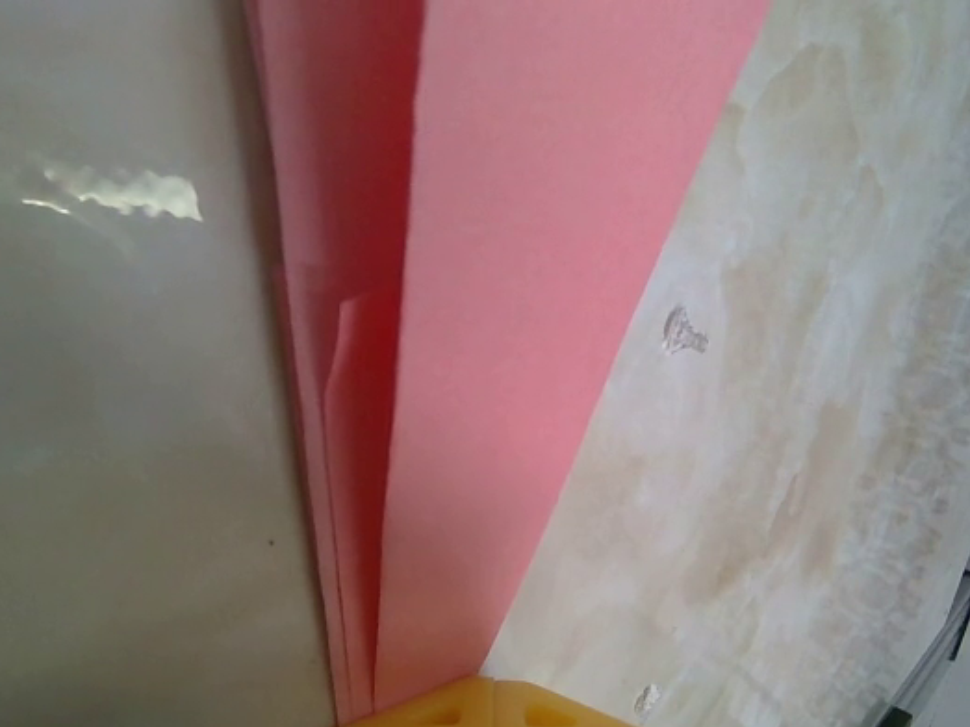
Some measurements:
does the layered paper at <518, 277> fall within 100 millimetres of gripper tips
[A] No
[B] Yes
B
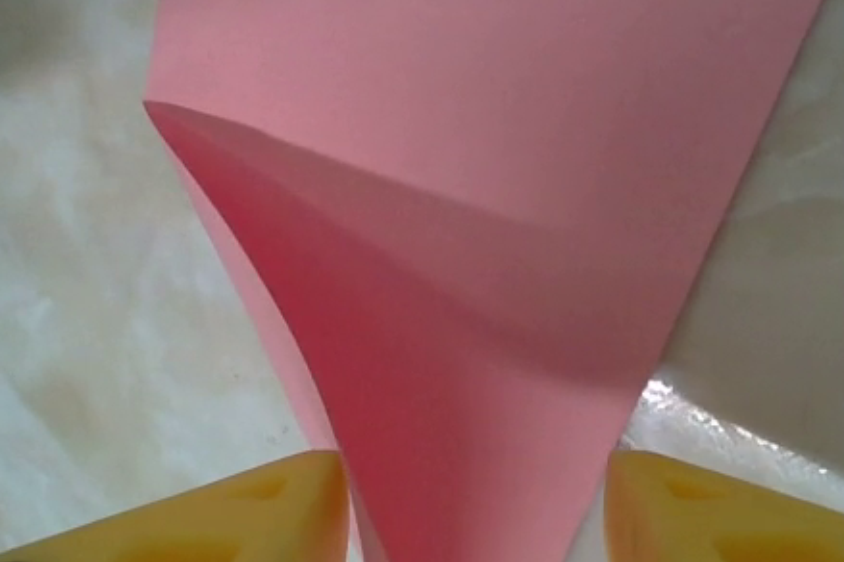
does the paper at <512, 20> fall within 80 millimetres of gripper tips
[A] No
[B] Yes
B
